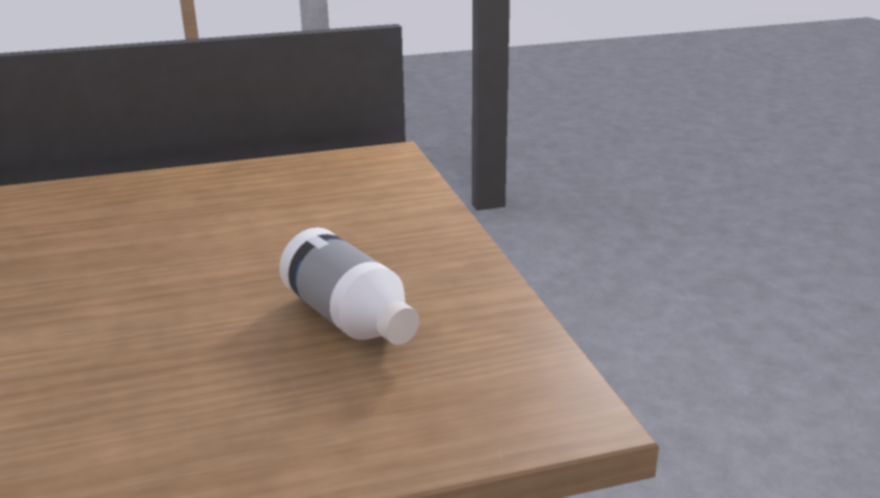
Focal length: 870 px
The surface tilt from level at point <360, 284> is 41 deg.
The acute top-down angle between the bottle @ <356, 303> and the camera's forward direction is 37 deg.
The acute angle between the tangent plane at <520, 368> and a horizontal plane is 0 deg.
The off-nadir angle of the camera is 64 deg.
